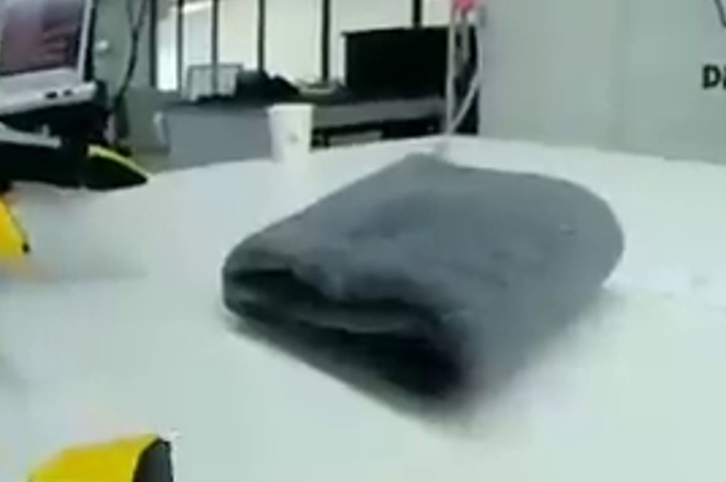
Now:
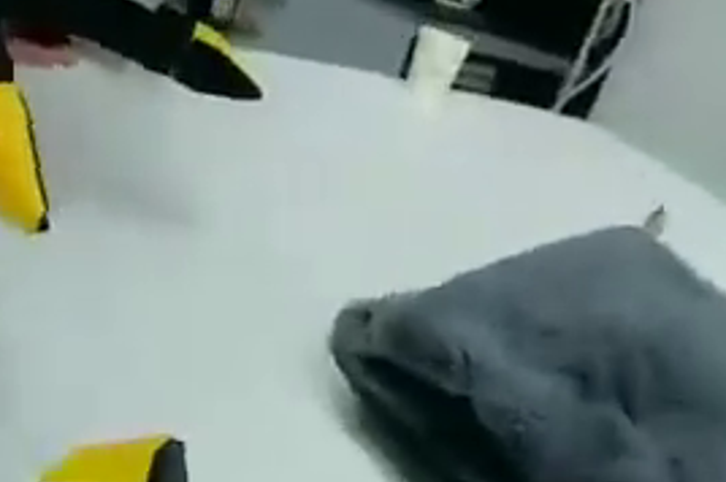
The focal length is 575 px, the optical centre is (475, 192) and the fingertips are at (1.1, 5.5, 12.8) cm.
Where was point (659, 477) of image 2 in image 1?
[401, 257]
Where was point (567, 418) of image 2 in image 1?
[347, 252]
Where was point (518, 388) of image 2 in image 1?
[318, 251]
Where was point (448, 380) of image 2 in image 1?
[277, 264]
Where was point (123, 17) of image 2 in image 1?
[39, 158]
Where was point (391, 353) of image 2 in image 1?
[243, 265]
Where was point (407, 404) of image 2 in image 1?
[260, 293]
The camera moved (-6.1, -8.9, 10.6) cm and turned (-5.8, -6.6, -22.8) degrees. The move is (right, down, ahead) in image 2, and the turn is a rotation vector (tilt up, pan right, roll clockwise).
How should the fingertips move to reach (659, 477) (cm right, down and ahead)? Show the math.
In image 1: (401, 257)
Lens distortion: too large to triangulate
Depth ≈ 14.5 cm
Right of the camera ≈ 5.3 cm
Down from the camera ≈ 8.3 cm
Offset = (right, down, depth) − fingertips = (5.3, 8.3, 14.5) − (1.1, 5.5, 12.8) = (4.2, 2.8, 1.7) cm
Between the fingers? no
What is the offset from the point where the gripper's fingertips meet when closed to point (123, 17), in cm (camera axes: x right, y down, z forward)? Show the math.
In image 1: (39, 158)
Lens distortion: too large to triangulate
Depth ≈ 22.0 cm
Right of the camera ≈ -16.3 cm
Down from the camera ≈ -8.1 cm
Offset = (right, down, depth) − fingertips = (-16.3, -8.1, 22.0) − (1.1, 5.5, 12.8) = (-17.4, -13.6, 9.2) cm
Between the fingers? no
